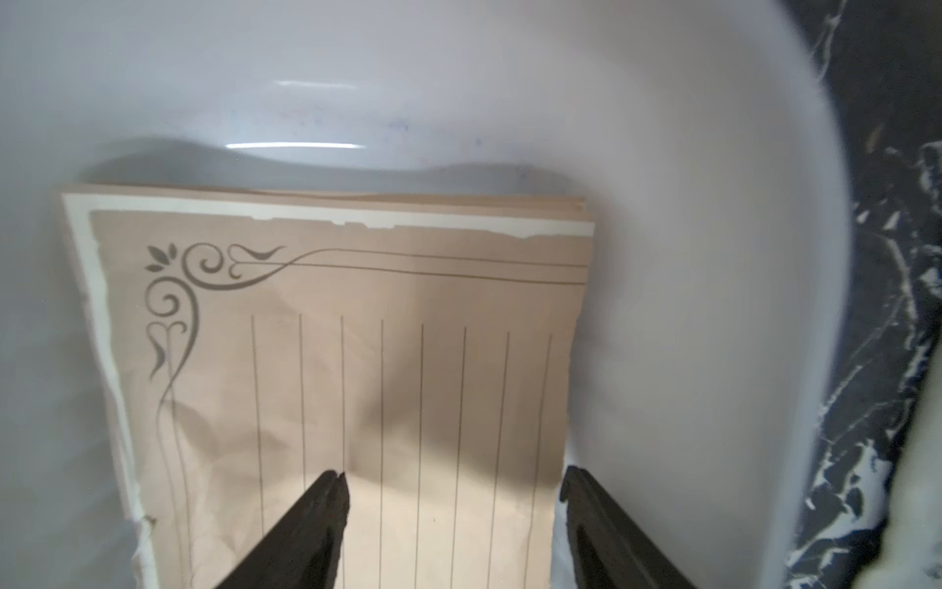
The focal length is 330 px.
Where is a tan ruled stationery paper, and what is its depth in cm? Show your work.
Location: (366, 326)
Endpoints: (107, 385), (566, 399)
Apparent span = √((566 - 107)² + (399 - 385)²) = 459 px
Actual span ≈ 14.1 cm
Depth = focal length · actual span / apparent span = 330 · 14.1 / 459 = 10.1 cm
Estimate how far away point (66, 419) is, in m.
0.104
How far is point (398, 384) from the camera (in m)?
0.100
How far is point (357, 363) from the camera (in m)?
0.100
